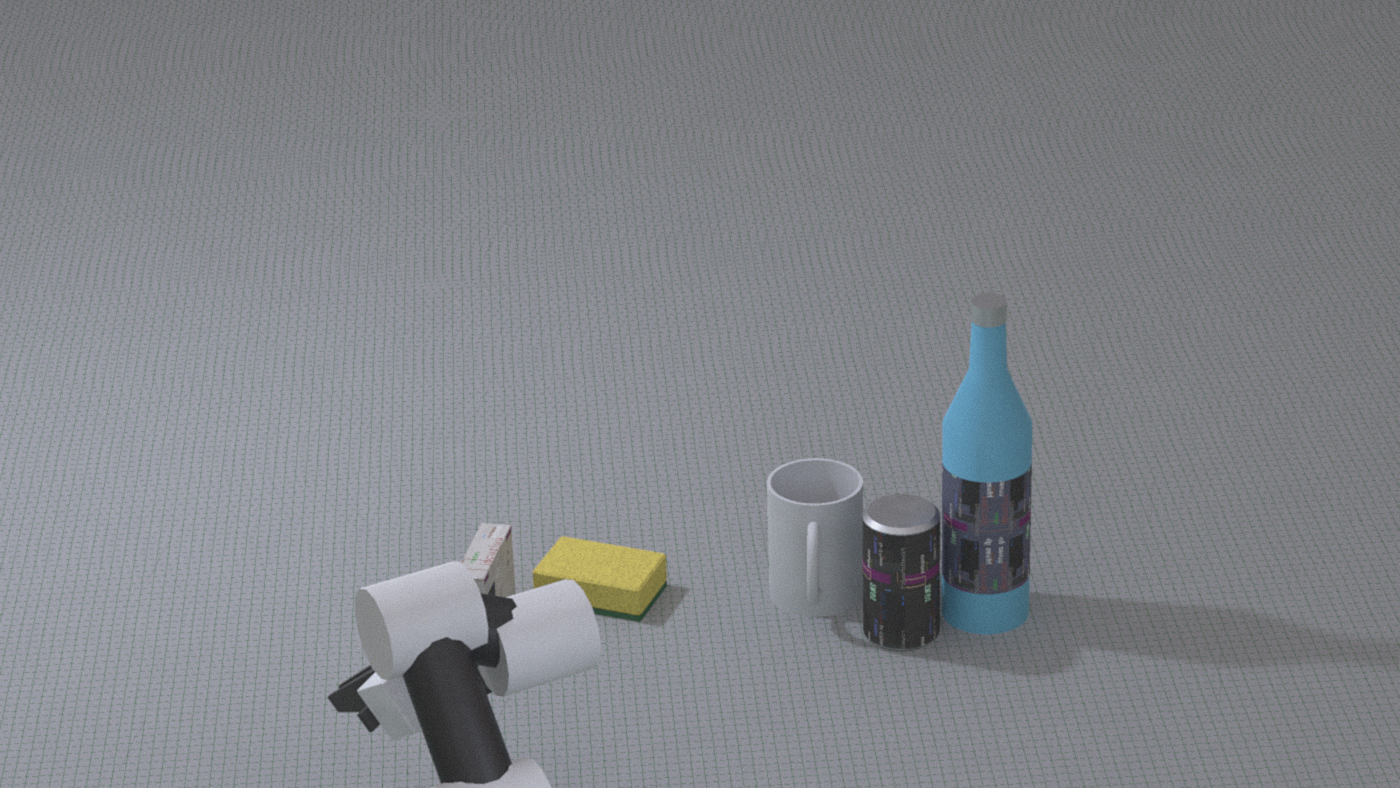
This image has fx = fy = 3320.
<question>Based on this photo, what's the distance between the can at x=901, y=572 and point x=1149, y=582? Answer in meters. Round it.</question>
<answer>The actual distance between the can at x=901, y=572 and point x=1149, y=582 is close to 0.3m.</answer>
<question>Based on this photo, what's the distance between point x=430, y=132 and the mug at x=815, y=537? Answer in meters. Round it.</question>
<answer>The actual distance between point x=430, y=132 and the mug at x=815, y=537 is close to 1.2m.</answer>
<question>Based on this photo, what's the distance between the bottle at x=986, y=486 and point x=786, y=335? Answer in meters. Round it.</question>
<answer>The actual distance between the bottle at x=986, y=486 and point x=786, y=335 is close to 0.6m.</answer>
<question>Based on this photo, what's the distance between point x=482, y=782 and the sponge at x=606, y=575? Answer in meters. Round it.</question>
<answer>The actual distance between point x=482, y=782 and the sponge at x=606, y=575 is close to 0.6m.</answer>
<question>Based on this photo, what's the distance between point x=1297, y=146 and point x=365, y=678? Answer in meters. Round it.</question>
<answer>The actual distance between point x=1297, y=146 and point x=365, y=678 is close to 1.6m.</answer>
